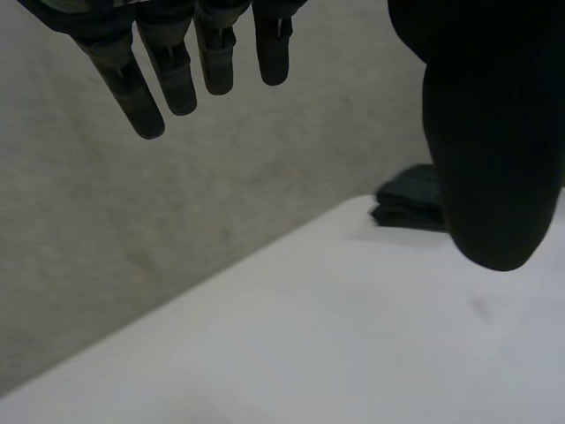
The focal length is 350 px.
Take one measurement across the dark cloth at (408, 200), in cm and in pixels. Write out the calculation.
True size: about 11.7 cm
Edges: (408, 170), (408, 227)
Size in the image = 227 - 170 = 57 px
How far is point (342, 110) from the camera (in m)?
0.98
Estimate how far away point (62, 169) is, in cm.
56.8
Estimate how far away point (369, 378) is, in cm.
34.5
